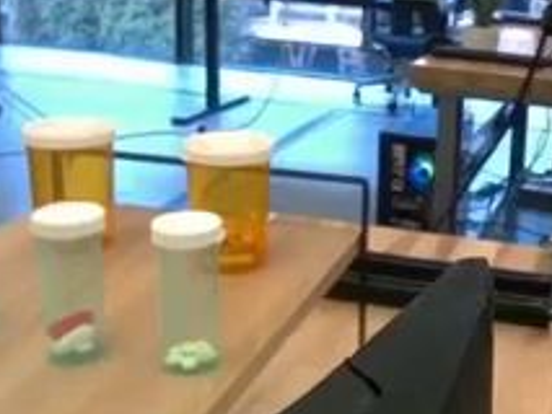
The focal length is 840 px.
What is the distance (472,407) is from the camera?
80 millimetres

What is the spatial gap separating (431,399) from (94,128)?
0.431 meters

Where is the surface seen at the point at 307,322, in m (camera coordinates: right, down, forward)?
(0.029, 0.097, 0.731)

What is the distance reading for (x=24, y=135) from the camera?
0.476 m

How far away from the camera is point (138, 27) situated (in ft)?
15.985

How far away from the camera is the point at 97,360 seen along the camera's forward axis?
14.74 inches

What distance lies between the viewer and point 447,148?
6.747ft

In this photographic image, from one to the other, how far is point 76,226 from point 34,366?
61 mm

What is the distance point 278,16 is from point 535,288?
3.795m

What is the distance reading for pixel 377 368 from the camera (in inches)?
2.94

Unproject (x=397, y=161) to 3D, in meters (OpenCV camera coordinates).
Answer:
(0.406, -0.149, 2.777)

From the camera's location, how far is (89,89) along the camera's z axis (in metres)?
4.824

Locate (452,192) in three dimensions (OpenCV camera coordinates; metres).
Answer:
(0.449, -0.035, 2.117)

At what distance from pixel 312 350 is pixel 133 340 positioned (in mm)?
314

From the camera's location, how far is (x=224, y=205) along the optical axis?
0.446 meters

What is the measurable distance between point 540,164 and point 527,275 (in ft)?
9.053

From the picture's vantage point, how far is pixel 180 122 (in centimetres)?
429.4
